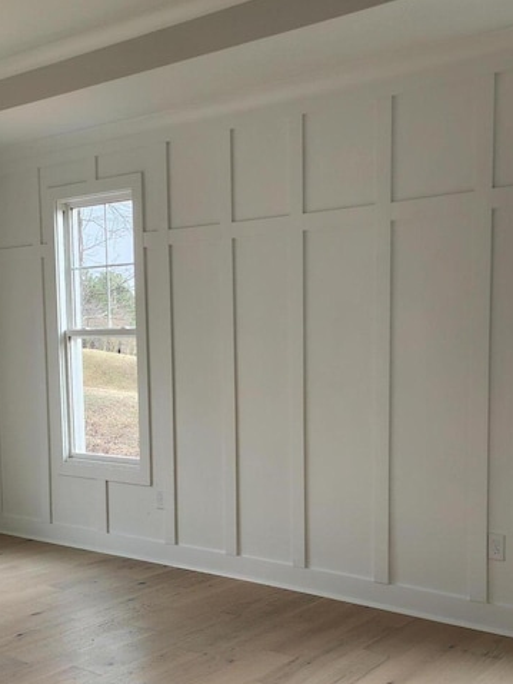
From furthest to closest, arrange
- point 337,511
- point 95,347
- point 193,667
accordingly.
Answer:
1. point 95,347
2. point 337,511
3. point 193,667

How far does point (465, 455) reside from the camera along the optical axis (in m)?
3.57

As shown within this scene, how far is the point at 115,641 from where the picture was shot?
137 inches

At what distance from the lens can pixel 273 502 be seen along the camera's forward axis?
14.1ft

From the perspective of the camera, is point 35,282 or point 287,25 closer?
point 287,25

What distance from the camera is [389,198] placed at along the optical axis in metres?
3.83

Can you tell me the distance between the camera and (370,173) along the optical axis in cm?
392

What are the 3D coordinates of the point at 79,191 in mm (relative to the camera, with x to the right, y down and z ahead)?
(-1146, -969, 5247)

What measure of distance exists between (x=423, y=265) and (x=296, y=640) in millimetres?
1863

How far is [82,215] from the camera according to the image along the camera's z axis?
539 cm

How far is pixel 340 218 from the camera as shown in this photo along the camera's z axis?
401cm

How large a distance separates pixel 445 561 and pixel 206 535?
5.14 ft

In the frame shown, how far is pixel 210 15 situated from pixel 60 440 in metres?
2.97

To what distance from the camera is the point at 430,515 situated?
3.67m

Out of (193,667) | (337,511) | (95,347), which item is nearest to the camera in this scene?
(193,667)

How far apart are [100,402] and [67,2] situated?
2483 mm

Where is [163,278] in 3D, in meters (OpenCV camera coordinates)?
(-0.56, -0.38, 4.80)

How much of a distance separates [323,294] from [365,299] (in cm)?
25

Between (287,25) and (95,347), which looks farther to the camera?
(95,347)

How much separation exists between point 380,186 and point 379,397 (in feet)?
3.41

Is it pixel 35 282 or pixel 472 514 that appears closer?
pixel 472 514

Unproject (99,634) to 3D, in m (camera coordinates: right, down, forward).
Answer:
(-0.74, 1.38, 3.58)

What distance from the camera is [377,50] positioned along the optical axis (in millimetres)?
3725
